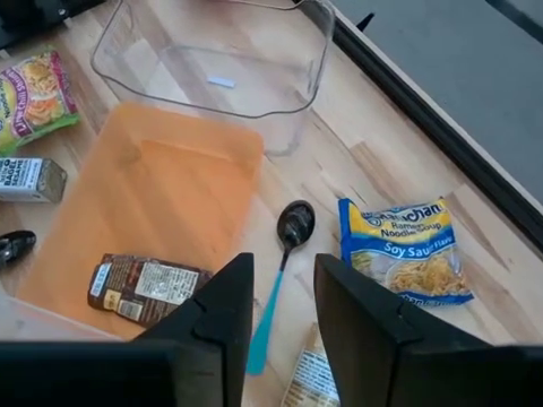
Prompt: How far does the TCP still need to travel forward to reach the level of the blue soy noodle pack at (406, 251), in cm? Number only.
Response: 24.1

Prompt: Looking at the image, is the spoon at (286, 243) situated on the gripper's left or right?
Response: right

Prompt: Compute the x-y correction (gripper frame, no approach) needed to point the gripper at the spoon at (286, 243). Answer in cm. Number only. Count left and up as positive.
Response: -3.1, -13.3

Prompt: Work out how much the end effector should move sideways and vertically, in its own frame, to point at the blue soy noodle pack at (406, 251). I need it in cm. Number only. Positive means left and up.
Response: -15.1, -12.3

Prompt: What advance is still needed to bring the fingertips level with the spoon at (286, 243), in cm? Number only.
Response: 27.8

